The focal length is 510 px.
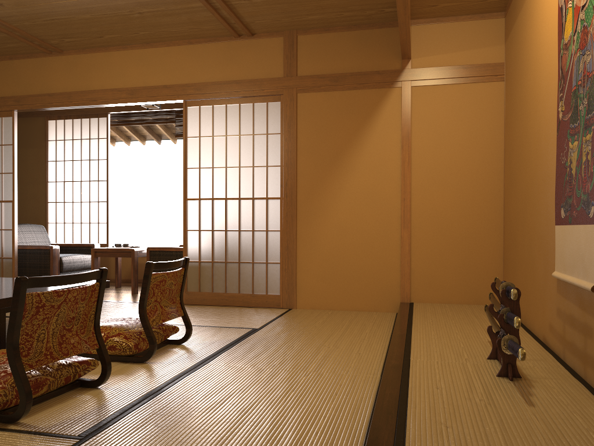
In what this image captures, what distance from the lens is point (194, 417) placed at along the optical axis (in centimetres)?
197

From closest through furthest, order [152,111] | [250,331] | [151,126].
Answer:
[250,331], [152,111], [151,126]

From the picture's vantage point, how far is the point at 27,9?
4.18 metres

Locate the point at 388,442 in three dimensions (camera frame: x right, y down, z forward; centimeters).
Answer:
(27, 62, 152)

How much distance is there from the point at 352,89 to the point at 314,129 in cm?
47

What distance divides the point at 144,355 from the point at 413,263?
2484 millimetres

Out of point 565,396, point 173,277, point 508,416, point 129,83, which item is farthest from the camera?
point 129,83

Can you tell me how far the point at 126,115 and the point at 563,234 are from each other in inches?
235

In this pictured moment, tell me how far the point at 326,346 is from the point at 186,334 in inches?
34.1

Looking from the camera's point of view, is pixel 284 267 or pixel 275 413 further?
pixel 284 267

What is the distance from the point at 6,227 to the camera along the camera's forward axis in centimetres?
797

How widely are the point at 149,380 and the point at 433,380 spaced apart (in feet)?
4.31

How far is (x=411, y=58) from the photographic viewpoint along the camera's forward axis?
4.39m

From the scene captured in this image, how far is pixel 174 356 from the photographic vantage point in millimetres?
2913

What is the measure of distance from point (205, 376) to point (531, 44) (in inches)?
110

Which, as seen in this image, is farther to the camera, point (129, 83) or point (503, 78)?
point (129, 83)

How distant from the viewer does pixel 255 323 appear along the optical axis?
12.9 feet

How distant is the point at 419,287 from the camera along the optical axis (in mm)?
4394

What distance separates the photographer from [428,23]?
435cm

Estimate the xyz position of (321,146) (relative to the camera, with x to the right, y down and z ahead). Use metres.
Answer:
(0.22, -0.77, 4.58)

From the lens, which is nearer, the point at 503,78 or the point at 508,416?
the point at 508,416

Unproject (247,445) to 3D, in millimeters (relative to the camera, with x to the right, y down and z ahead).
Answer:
(-166, 709, 1718)

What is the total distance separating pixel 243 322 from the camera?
398 centimetres
